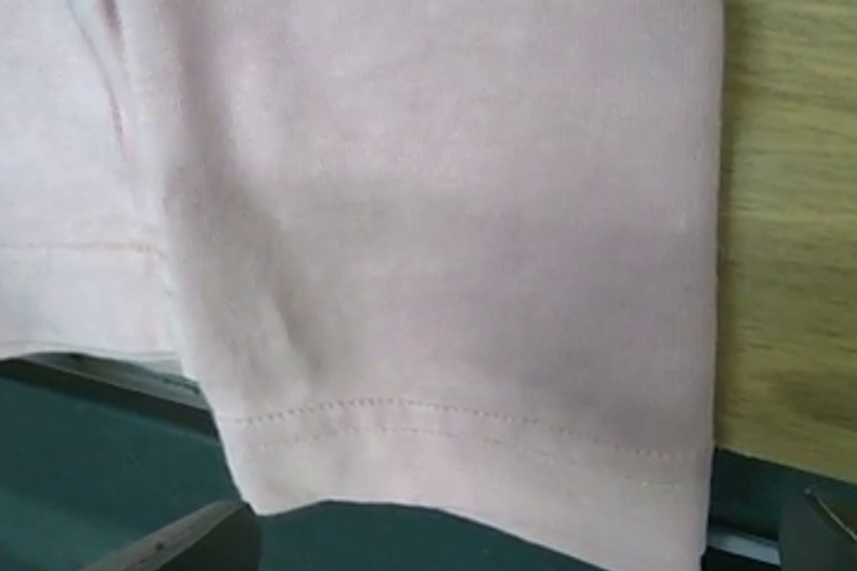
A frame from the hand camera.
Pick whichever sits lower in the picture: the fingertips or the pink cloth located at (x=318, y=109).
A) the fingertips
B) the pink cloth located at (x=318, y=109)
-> A
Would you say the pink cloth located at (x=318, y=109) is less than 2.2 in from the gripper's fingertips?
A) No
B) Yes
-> A
